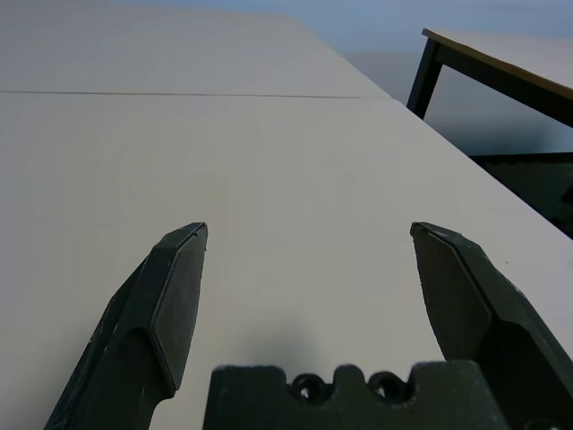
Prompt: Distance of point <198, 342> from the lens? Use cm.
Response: Point <198, 342> sits about 17.2 centimetres away.

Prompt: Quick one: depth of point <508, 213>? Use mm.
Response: 284 millimetres from the camera.

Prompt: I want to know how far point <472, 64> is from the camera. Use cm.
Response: Its depth is about 91.3 centimetres.

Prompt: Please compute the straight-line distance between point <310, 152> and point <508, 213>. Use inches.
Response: Straight line: 7.0 inches.

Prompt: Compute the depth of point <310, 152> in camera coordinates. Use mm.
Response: The camera is 338 millimetres from point <310, 152>.

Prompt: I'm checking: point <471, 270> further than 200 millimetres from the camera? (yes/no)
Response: no

